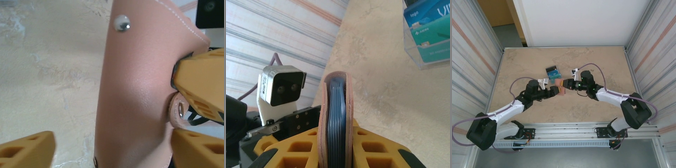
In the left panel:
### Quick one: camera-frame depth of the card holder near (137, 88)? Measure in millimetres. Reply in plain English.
The distance from the camera to the card holder near (137, 88) is 70 mm.

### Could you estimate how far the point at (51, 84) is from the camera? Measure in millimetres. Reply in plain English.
From the viewpoint of this photo, the point at (51, 84) is 213 mm away.

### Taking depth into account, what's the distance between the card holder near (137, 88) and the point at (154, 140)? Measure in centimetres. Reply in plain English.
The point at (154, 140) lies at a distance from the card holder near (137, 88) of about 3.9 cm.

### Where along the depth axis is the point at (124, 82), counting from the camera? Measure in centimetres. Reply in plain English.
The range from the camera to the point at (124, 82) is 6.8 cm.

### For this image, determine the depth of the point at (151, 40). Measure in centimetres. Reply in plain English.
The point at (151, 40) is at a depth of 6.7 cm.

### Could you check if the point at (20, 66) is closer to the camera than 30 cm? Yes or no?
yes

